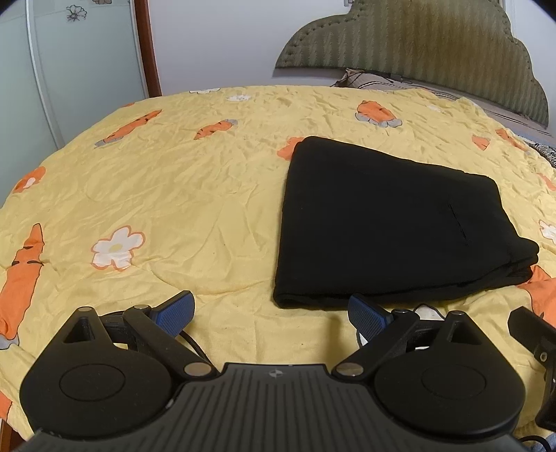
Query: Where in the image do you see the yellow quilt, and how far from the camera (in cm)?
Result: x=195, y=194, 29.4 centimetres
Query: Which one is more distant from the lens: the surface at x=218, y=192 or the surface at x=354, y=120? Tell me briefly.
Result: The surface at x=354, y=120 is more distant.
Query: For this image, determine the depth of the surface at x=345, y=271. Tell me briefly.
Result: It's 18.2 centimetres away.
